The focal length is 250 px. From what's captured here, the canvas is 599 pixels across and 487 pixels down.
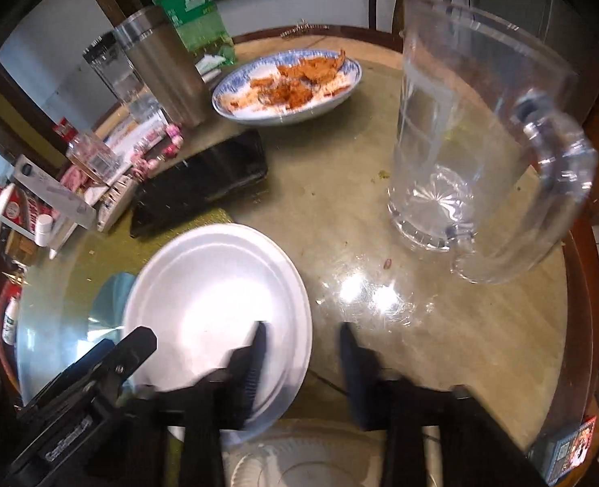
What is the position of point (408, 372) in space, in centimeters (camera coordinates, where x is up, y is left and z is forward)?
(-9.6, -8.3, 15.7)

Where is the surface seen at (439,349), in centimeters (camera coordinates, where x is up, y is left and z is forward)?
(-8.0, -10.9, 15.8)

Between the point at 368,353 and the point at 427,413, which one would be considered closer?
the point at 427,413

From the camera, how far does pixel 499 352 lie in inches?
5.62

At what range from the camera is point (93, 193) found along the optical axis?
292 millimetres

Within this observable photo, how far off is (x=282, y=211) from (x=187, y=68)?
22.3cm

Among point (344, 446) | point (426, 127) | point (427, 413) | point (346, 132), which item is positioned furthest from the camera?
point (346, 132)

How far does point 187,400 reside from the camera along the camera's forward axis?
6.4 cm

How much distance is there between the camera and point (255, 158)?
0.223m

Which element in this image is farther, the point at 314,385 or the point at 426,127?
the point at 314,385

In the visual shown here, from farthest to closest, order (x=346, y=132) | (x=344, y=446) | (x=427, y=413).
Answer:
(x=346, y=132) > (x=344, y=446) > (x=427, y=413)

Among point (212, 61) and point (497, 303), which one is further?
point (212, 61)

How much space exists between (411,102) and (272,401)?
0.148 meters

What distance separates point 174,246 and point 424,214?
0.158 m

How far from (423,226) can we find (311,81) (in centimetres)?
22.9

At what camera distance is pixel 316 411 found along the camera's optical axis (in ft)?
0.518

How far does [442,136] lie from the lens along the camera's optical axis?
78 mm

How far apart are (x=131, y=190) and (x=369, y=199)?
26.7cm

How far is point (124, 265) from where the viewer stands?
0.224 m

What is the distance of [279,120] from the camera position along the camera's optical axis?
21.8 cm

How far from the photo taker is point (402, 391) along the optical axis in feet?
0.220

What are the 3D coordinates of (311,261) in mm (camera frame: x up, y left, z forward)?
(-15, -10, 207)

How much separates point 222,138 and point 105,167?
7.86 inches
